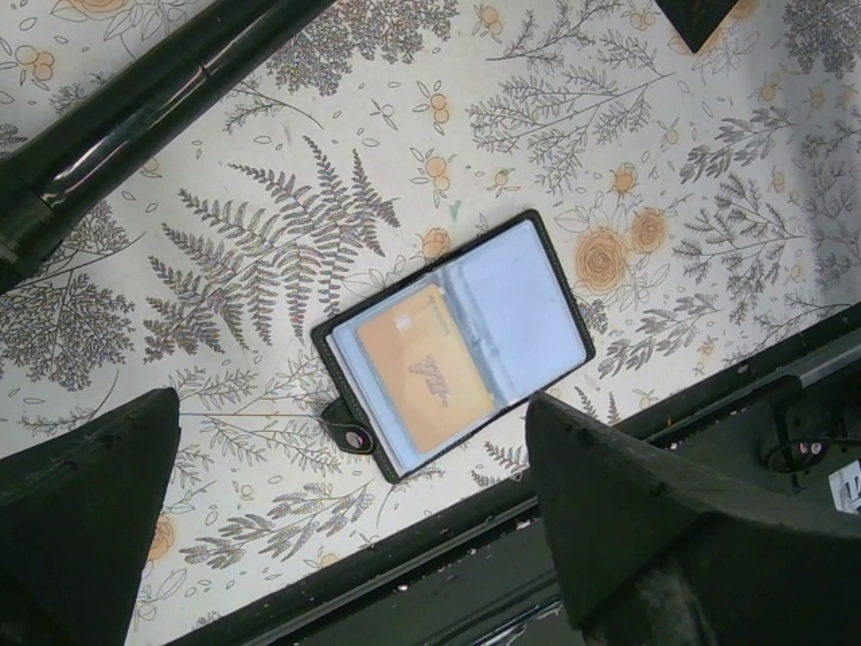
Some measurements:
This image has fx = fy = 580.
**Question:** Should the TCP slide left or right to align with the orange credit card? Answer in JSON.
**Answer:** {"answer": "right"}

